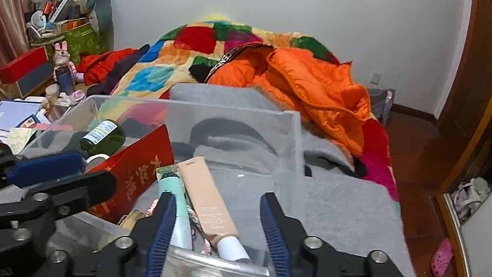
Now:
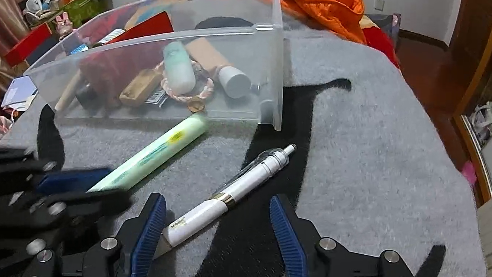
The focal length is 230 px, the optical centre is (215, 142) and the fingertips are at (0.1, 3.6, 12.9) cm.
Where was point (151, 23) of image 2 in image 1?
[148, 141]
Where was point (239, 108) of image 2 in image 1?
out of view
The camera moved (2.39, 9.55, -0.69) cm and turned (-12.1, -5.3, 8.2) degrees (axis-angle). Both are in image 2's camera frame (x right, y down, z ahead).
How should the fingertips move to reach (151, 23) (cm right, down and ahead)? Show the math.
Match in image 1: (148, 141)
Lens distortion: too large to triangulate
Estimated depth ≈ 23.0 cm
Right of the camera ≈ -7.3 cm
Down from the camera ≈ -13.6 cm
From the fingertips = (right, down, depth) − fingertips = (-7.3, -13.6, 23.0) − (0.1, 3.6, 12.9) = (-7.4, -17.2, 10.1) cm
Between the fingers? no
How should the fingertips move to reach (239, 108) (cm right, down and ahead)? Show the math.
Match in image 1: out of view, so can't triangulate
Estimated depth ≈ 15.3 cm
Right of the camera = (x − centre x) × depth / focal length = (239 − 215) × 15.3 / 230 = 1.6 cm
Down from the camera = (y − centre y) × depth / focal length = (108 − 142) × 15.3 / 230 = -2.3 cm
From the fingertips = (right, down, depth) − fingertips = (1.6, -2.3, 15.3) − (0.1, 3.6, 12.9) = (1.5, -5.9, 2.4) cm
Between the fingers? no
